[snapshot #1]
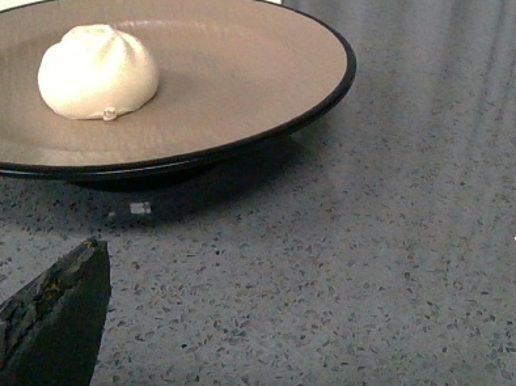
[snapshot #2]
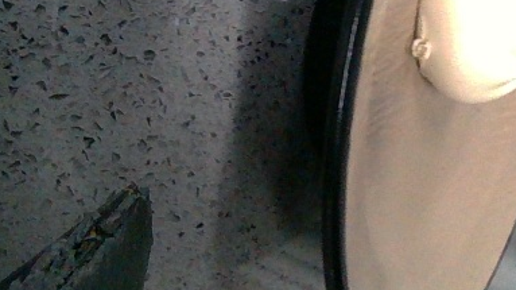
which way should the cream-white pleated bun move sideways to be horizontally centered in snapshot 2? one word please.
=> left
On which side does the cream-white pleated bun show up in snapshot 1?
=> left
